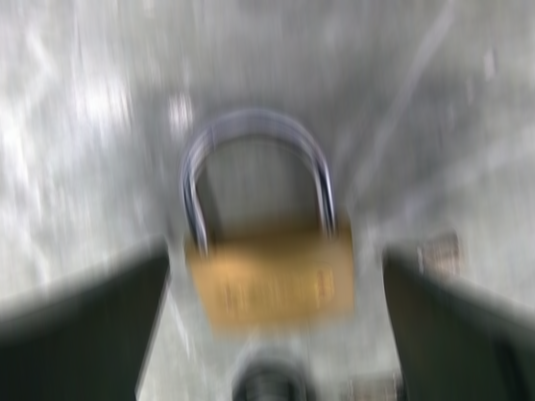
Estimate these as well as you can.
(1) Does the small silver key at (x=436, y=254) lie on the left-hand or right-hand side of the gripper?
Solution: right
